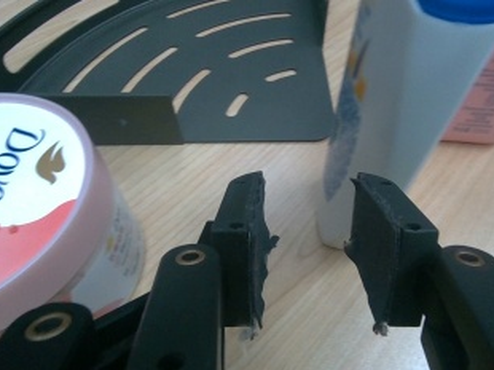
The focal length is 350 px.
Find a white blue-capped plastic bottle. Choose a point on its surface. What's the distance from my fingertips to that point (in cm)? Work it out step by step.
Where the fingertips would meet: at (306, 214), depth ≈ 11.4 cm
White blue-capped plastic bottle: at (386, 104), depth ≈ 9.9 cm
Ahead = object depth - fingertip depth = 9.9 - 11.4 = -1.5 cm
Right of the fingertips ≈ 2.2 cm
Down from the fingertips ≈ -3.2 cm
Total distance = sqrt(ahead^2 + right^2 + down^2) = sqrt((-1.5)^2 + 2.2^2 + (-3.2)^2) = 4.2 cm
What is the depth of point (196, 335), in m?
0.05
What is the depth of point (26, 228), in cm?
11.1
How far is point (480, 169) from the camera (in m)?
0.22
